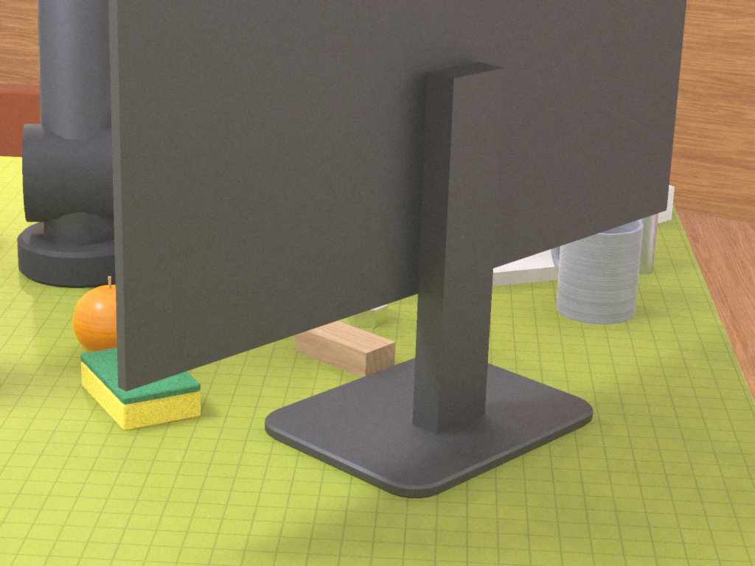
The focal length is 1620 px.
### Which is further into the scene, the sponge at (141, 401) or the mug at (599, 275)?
mug

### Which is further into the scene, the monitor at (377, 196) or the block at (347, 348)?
block

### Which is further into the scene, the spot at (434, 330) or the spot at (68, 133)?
spot at (68, 133)

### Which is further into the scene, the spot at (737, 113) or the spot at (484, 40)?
spot at (737, 113)

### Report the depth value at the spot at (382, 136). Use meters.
1.12

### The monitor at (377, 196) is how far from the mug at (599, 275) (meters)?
0.38

